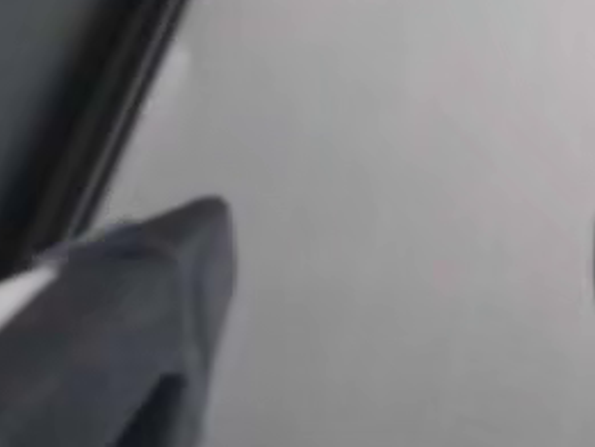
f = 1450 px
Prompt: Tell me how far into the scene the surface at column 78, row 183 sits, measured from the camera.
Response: Seen from the camera, the surface at column 78, row 183 lies at a depth of 70.7 centimeters.

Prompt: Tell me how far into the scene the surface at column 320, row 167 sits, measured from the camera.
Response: Seen from the camera, the surface at column 320, row 167 lies at a depth of 73.6 centimeters.

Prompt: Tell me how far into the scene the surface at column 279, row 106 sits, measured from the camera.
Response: Seen from the camera, the surface at column 279, row 106 lies at a depth of 77.1 centimeters.

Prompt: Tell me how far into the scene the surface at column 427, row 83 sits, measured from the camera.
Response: Seen from the camera, the surface at column 427, row 83 lies at a depth of 76.2 centimeters.

